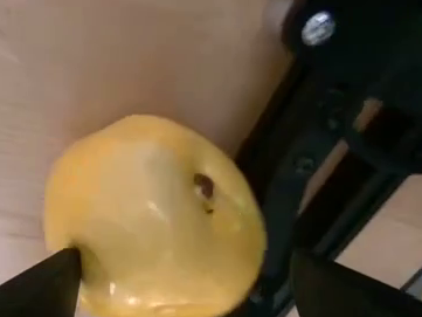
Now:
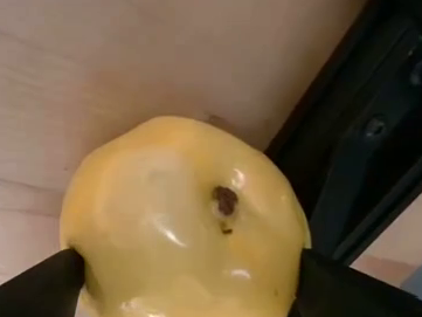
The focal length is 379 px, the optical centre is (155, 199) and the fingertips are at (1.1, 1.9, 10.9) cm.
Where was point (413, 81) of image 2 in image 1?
[331, 125]
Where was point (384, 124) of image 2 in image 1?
[311, 161]
